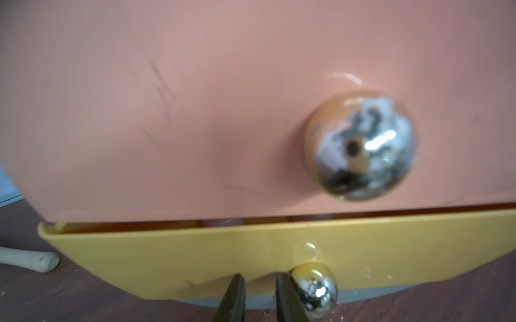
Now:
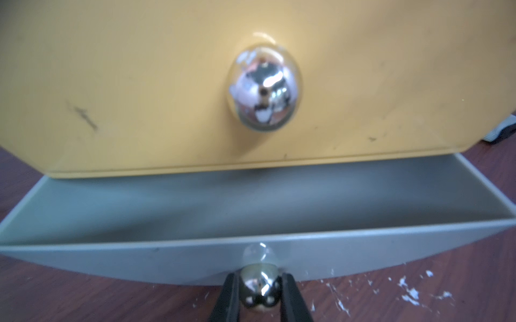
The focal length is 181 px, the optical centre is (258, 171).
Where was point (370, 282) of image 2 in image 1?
out of view
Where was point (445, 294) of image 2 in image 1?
out of view
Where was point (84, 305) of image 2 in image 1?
out of view
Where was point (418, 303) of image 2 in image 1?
out of view
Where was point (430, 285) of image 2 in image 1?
out of view
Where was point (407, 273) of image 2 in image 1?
out of view
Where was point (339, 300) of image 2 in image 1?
out of view
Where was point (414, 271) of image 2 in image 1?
out of view
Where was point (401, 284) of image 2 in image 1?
out of view
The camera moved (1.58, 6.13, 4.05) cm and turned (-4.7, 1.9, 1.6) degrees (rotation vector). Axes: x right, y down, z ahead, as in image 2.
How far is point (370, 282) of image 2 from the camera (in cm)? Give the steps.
In image 1: out of view, so can't triangulate
Depth by eye ~ 14.5 cm
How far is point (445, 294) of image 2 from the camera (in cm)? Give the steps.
In image 1: out of view, so can't triangulate
Depth by eye ~ 14.0 cm
